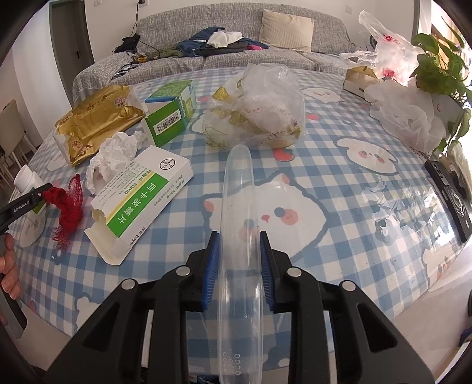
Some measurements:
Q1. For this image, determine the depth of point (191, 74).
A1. Roughly 40.6 centimetres

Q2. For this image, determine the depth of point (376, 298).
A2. Roughly 9.6 centimetres

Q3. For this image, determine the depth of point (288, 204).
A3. Roughly 15.4 centimetres

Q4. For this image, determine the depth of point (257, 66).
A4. Roughly 14.8 centimetres

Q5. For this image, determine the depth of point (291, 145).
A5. Roughly 20.4 centimetres

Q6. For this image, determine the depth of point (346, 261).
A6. Roughly 11.9 centimetres

